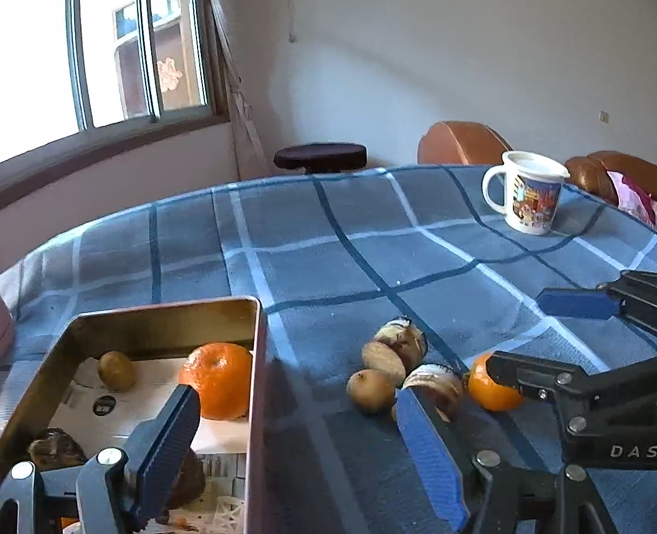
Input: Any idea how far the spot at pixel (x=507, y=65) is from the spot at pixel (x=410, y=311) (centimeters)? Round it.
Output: Estimated: 256cm.
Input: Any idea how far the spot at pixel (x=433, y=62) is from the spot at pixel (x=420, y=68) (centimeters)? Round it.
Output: Estimated: 11cm.
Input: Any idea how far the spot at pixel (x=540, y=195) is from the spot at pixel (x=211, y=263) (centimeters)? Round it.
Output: Estimated: 41cm.
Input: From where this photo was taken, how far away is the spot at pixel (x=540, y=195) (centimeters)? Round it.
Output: Roughly 36cm.
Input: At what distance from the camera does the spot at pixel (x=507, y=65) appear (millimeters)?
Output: I'd say 1850mm.
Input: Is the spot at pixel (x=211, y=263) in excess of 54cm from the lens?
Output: No.
